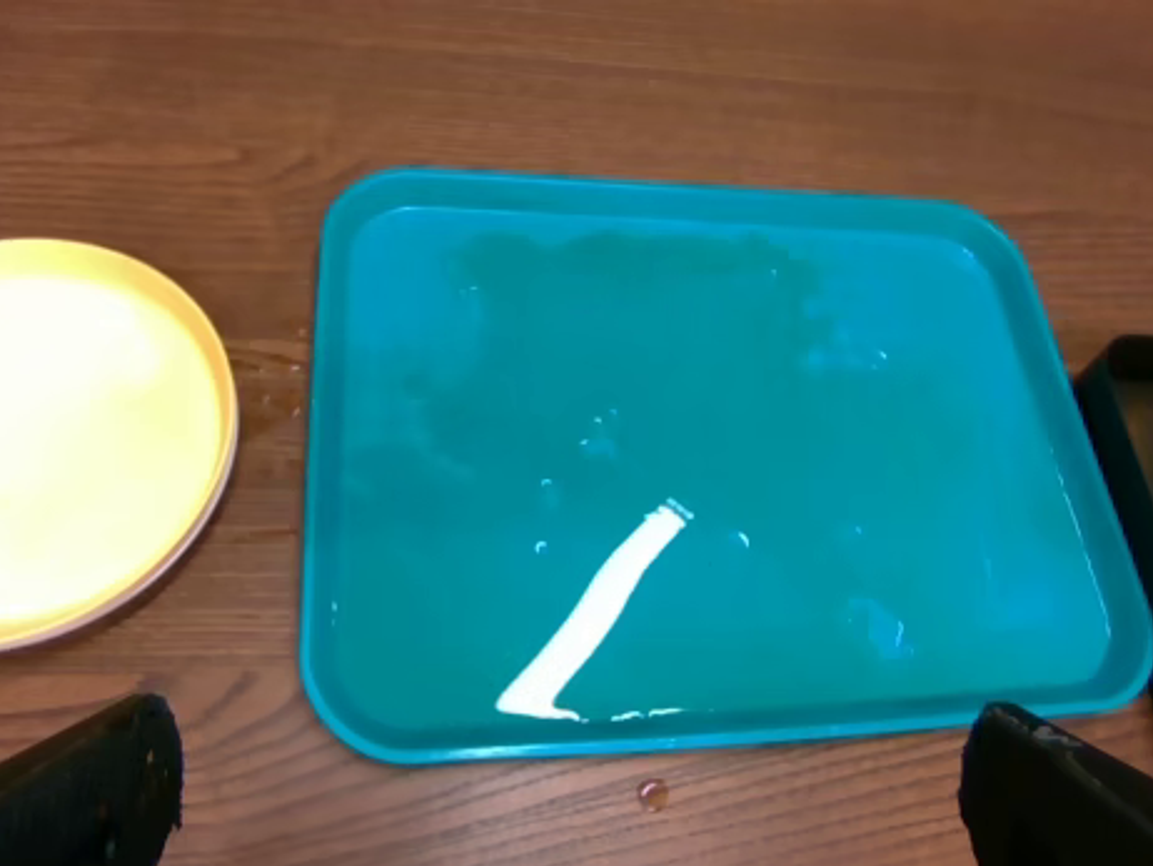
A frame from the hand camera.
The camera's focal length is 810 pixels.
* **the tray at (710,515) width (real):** 40.9 centimeters
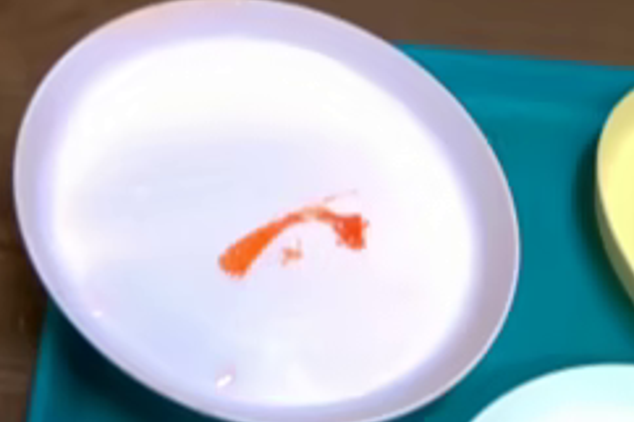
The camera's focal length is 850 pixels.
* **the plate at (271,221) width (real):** 18.1 centimeters
